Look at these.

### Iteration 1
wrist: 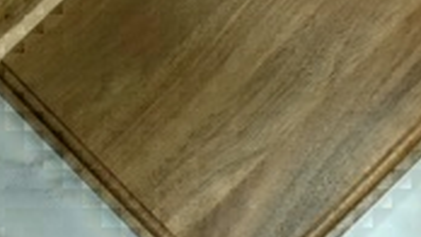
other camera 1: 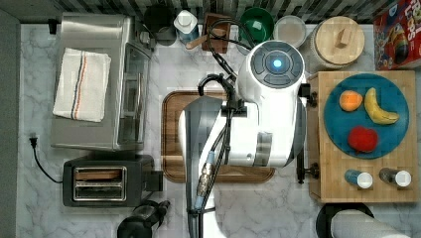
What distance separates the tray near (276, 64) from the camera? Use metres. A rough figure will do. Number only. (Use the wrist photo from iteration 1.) 0.45

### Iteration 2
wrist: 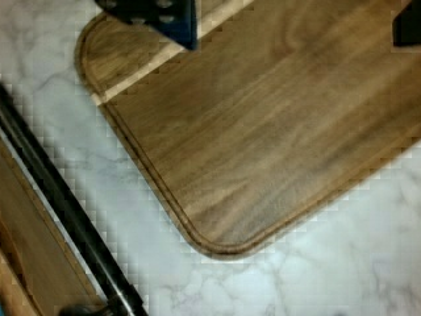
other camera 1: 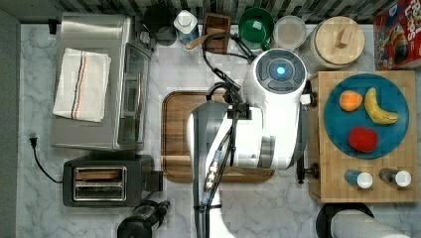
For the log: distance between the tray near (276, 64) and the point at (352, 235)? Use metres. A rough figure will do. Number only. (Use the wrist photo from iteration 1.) 0.11
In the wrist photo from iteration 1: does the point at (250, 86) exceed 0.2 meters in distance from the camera Yes
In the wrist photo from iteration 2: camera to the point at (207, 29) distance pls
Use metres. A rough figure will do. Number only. 0.45
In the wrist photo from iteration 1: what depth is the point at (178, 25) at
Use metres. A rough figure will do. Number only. 0.46
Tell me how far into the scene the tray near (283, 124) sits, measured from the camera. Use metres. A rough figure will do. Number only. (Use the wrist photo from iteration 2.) 0.43
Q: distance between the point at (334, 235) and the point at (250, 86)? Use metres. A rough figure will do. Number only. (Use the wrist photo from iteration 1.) 0.10
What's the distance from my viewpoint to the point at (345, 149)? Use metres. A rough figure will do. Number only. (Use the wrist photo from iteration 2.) 0.42
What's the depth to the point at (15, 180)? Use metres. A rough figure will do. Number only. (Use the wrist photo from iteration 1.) 0.47
